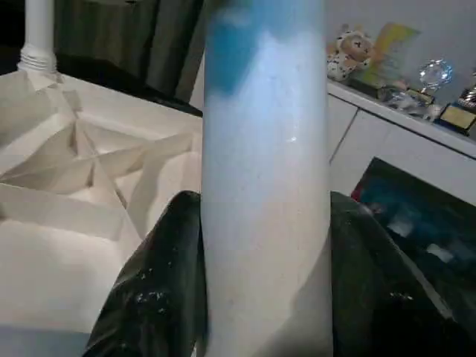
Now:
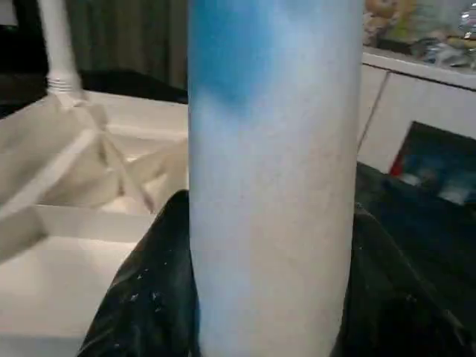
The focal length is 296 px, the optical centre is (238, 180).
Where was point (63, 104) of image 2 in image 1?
[36, 83]
